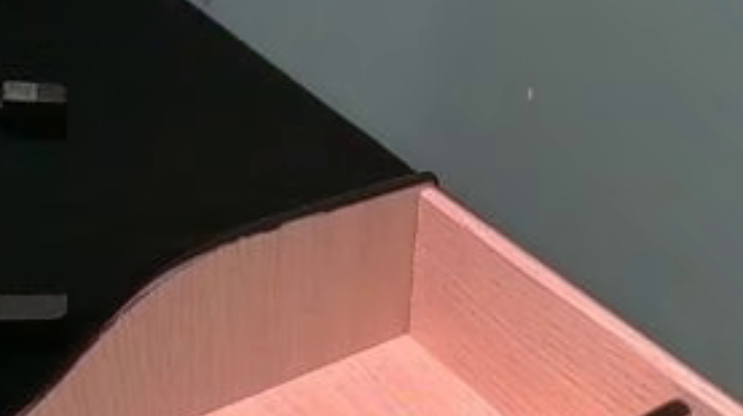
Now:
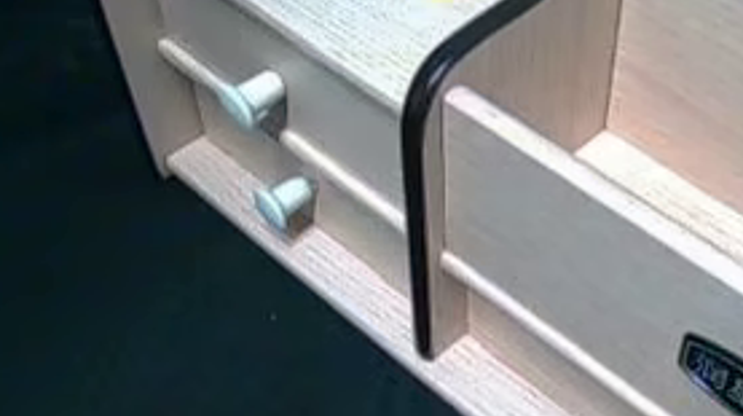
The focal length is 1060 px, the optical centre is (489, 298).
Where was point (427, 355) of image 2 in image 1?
out of view
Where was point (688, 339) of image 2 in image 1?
out of view
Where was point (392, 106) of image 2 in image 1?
out of view
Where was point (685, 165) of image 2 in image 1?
out of view
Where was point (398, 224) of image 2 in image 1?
out of view
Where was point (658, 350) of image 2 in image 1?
out of view
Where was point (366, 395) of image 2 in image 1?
out of view
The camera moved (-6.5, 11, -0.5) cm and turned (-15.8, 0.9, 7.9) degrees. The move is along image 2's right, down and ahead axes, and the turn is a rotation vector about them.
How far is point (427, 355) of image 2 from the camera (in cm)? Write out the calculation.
Match in image 1: out of view, so can't triangulate
Depth by eye ≈ 26.5 cm
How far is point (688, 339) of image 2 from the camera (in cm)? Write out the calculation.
Match in image 1: out of view, so can't triangulate
Depth by eye ≈ 19.1 cm
